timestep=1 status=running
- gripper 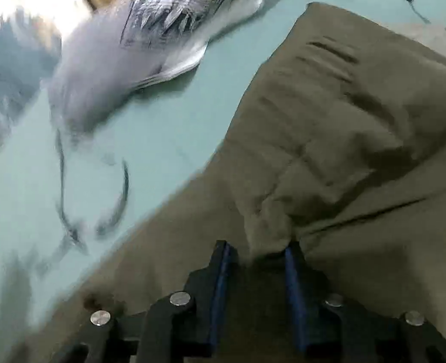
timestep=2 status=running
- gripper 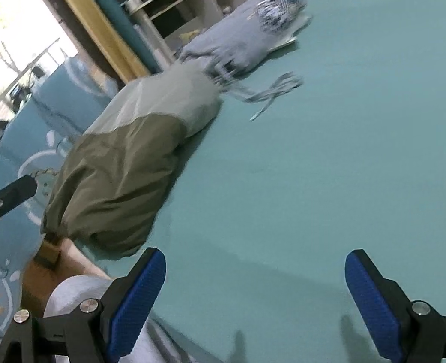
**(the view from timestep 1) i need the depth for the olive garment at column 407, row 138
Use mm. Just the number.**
89

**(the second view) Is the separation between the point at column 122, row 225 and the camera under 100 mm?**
No.

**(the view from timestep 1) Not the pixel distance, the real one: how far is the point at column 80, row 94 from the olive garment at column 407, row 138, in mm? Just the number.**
218

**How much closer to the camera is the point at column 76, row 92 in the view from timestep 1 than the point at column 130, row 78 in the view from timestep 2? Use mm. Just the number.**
1304

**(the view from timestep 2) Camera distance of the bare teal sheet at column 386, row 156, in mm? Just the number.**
228

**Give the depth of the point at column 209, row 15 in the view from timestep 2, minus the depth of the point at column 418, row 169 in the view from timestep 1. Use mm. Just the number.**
1485

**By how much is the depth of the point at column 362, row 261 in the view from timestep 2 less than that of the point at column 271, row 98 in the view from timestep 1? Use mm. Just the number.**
24

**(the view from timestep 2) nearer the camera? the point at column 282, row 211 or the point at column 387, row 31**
point at column 282, row 211

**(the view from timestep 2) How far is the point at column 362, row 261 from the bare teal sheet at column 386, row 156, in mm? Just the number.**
184

